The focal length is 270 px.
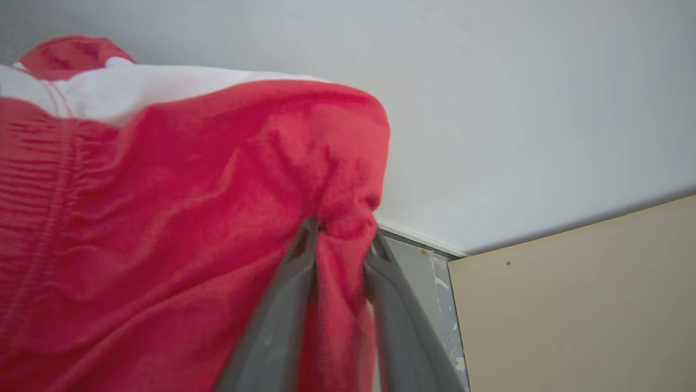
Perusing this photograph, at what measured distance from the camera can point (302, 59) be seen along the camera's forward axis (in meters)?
0.316

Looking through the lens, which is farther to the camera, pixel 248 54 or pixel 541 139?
pixel 541 139

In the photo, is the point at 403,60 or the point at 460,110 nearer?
the point at 403,60

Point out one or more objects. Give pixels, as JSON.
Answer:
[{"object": "beige panel", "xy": [586, 305]}, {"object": "red garment", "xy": [190, 217]}]

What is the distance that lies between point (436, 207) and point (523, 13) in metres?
0.333

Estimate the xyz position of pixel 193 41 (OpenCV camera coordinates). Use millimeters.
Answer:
(-178, -199, 294)

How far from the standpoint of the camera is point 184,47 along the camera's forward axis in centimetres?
29.9

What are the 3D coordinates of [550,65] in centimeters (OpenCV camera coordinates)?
(25.1, -18.8, 32.1)

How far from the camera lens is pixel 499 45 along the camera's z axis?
0.303 meters

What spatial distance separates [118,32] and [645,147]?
682 mm

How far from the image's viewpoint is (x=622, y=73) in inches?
10.99

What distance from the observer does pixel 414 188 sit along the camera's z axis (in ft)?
1.631

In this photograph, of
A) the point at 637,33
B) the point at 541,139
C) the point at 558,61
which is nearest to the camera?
the point at 637,33

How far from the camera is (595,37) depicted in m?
0.288

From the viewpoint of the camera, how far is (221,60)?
12.29 inches

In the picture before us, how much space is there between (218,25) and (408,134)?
0.280 m

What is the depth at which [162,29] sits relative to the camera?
0.924 ft

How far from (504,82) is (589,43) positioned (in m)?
0.094
